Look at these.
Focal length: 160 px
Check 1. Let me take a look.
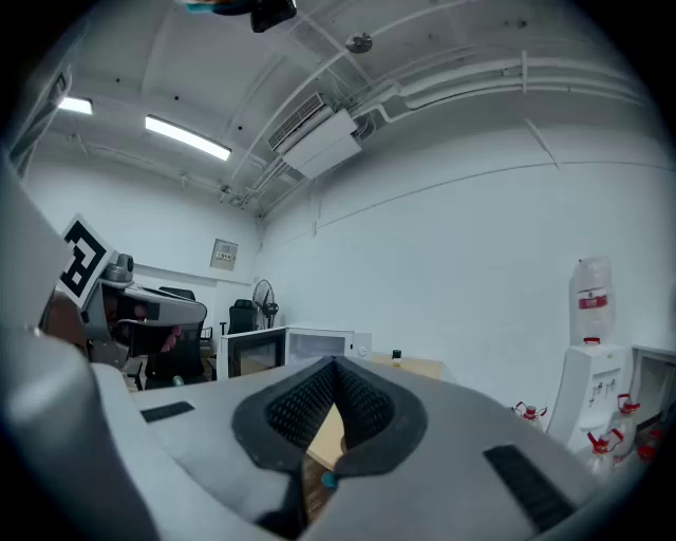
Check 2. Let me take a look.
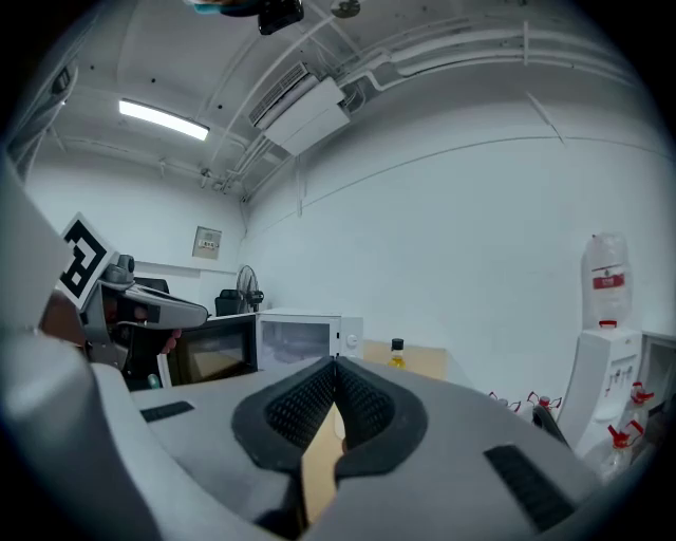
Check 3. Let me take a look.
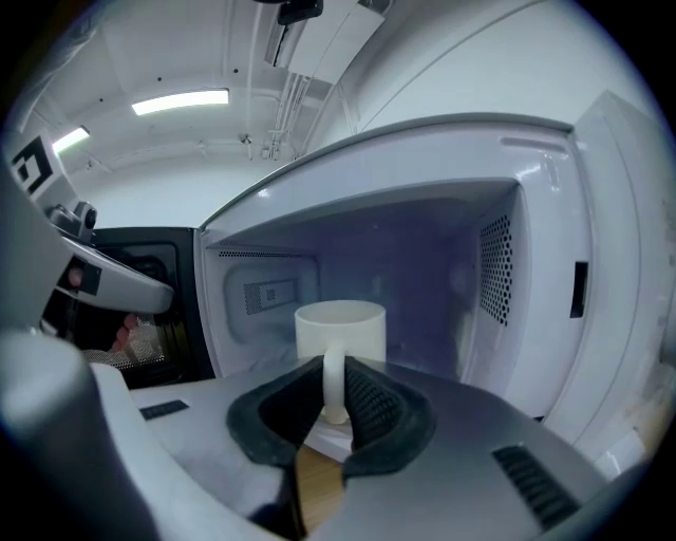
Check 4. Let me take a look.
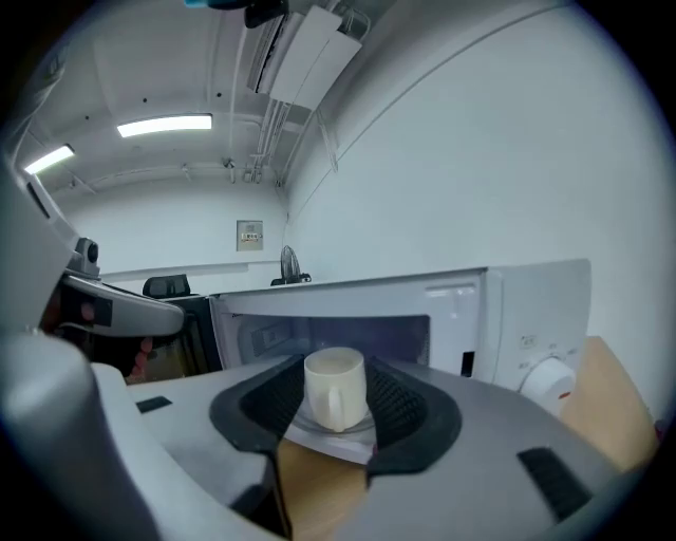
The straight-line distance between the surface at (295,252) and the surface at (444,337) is 2.44 metres.
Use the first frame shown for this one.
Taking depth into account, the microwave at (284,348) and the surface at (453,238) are 1.30 metres apart.
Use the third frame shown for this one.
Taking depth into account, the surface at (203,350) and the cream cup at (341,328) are 0.21 metres apart.
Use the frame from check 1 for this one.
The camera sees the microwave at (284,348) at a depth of 0.71 metres.
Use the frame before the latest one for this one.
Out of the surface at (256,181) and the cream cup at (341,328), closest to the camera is the cream cup at (341,328).
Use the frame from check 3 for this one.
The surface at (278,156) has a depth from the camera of 2.35 metres.
